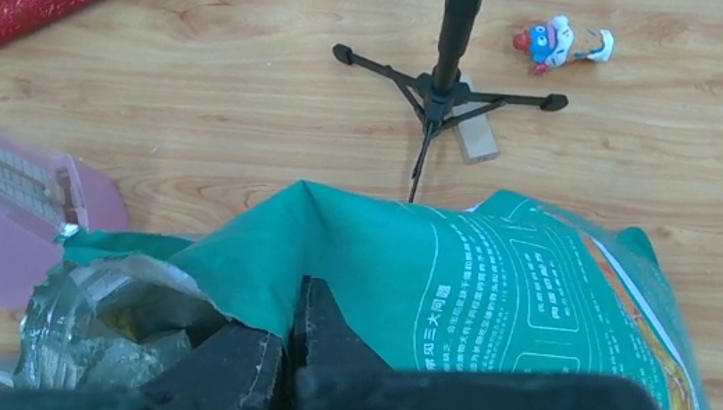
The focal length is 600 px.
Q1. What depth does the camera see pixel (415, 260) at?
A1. 0.174 metres.

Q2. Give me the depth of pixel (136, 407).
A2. 0.036 metres.

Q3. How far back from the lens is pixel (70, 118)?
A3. 0.512 metres.

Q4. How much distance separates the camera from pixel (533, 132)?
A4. 0.507 metres.

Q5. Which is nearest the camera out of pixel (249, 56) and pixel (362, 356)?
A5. Pixel (362, 356).

